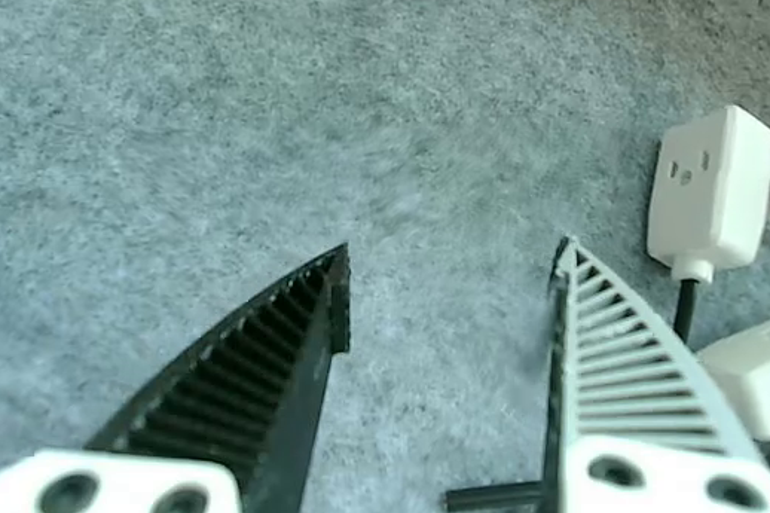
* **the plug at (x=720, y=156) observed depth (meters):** 0.211
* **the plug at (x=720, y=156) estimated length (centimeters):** 5.8
